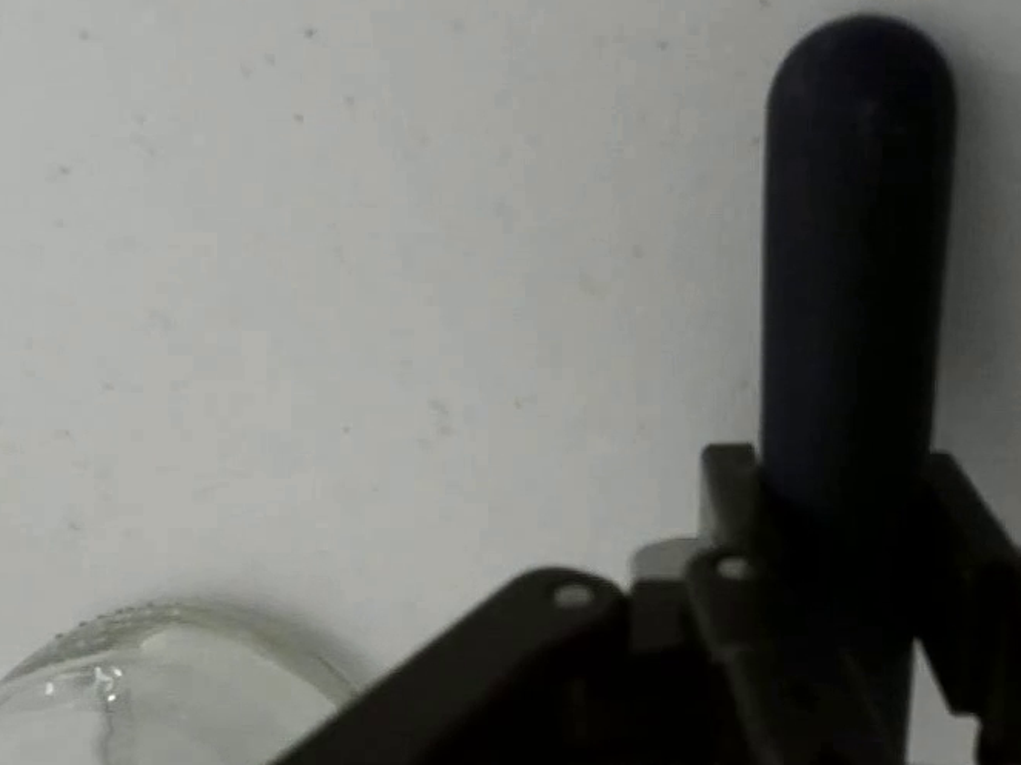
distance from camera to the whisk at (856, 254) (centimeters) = 13.9
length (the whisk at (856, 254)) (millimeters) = 67
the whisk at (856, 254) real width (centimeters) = 2.3
